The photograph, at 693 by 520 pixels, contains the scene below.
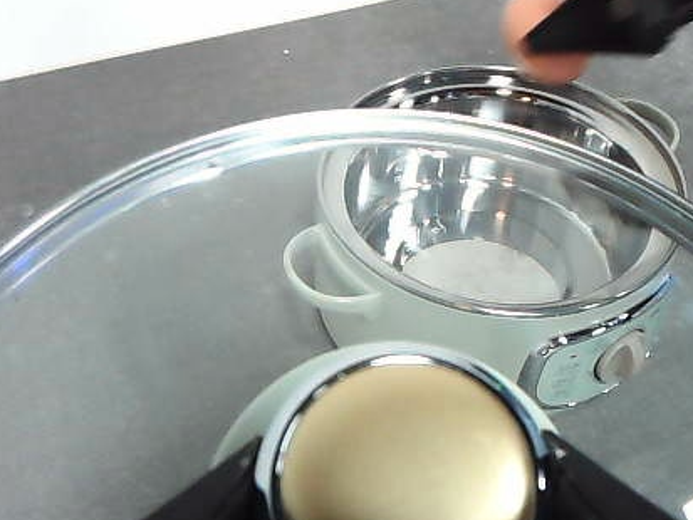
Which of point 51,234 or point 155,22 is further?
point 155,22

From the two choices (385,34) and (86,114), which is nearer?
(86,114)

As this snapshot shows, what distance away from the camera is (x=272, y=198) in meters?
0.678

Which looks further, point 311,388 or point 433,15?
point 433,15

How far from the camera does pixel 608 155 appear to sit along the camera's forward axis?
1.753ft

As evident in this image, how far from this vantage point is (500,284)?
56.9cm

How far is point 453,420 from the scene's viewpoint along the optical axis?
105 mm

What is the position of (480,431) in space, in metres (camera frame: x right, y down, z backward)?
(0.019, 0.024, -0.104)

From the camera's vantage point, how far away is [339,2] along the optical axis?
0.897 metres

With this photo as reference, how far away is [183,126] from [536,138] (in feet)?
1.888

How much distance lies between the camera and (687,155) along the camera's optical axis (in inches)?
27.98

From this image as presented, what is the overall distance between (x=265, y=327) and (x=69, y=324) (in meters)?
0.144

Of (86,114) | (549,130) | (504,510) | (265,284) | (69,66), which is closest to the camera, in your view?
(504,510)

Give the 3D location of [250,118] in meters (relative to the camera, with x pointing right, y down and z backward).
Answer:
(-0.092, -0.137, -0.756)

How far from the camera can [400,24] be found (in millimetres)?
873

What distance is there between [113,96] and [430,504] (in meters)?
0.752

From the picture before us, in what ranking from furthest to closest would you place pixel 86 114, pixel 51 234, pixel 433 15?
pixel 433 15 > pixel 86 114 > pixel 51 234

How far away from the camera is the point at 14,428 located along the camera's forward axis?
0.523 m

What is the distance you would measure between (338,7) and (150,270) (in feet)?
1.423

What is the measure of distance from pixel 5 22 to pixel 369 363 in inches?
30.27

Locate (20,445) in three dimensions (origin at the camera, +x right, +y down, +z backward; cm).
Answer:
(-21.3, 12.3, -51.4)

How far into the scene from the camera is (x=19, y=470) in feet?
1.645

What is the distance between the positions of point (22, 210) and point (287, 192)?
8.73 inches
